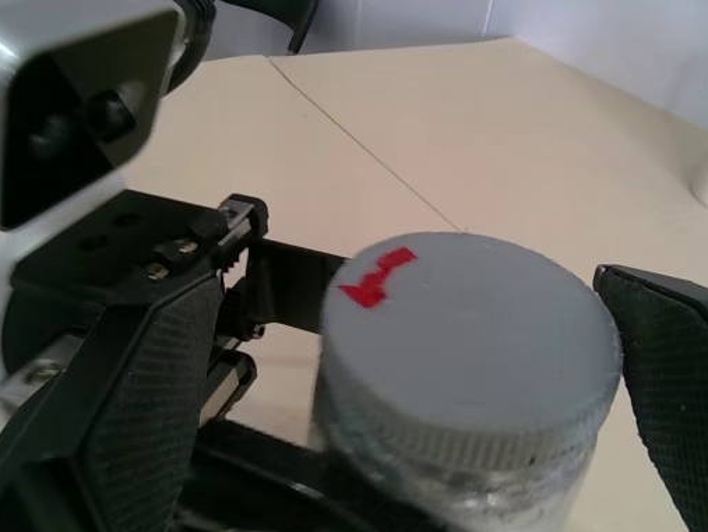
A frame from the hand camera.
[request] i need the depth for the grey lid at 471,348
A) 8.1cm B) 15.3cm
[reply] A
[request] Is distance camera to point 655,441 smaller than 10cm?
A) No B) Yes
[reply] B
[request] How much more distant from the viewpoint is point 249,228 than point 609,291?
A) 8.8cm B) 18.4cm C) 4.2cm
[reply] C
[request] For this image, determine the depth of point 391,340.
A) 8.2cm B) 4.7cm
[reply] A
